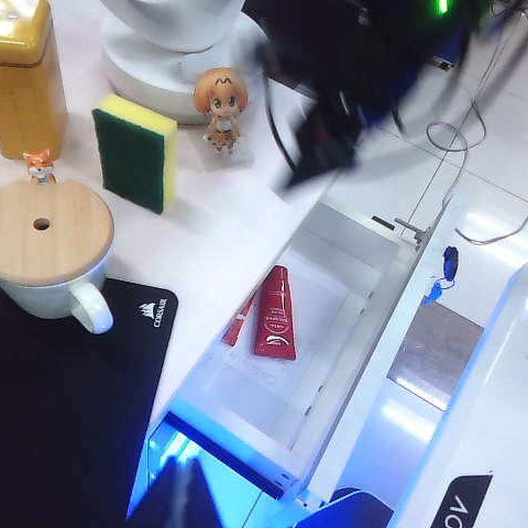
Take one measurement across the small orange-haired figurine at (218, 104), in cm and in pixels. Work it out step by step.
Actual span ≈ 7.8 cm
Opposite edges: (210, 141), (228, 68)
Span in pixels = √((228 - 210)² + (141 - 68)²) = 75 px
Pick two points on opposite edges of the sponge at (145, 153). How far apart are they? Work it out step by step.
Actual span ≈ 7.5 cm
Opposite edges: (99, 152), (175, 155)
Span in pixels = √((175 - 99)² + (155 - 152)²) = 76 px
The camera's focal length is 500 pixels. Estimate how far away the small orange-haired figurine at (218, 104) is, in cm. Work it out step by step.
Depth = focal length × actual span / span in pixels = 500 × 7.8 / 75 = 52.0 cm
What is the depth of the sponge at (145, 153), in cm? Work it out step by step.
Depth = focal length × actual span / span in pixels = 500 × 7.5 / 76 = 49.3 cm
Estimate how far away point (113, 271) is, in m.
0.474
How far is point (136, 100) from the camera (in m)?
0.588
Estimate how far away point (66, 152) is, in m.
0.553
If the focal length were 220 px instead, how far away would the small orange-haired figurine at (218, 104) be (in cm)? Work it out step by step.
Depth = focal length × actual span / span in pixels = 220 × 7.8 / 75 = 22.9 cm
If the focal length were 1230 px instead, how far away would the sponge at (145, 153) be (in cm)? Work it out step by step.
Depth = focal length × actual span / span in pixels = 1230 × 7.5 / 76 = 121.4 cm
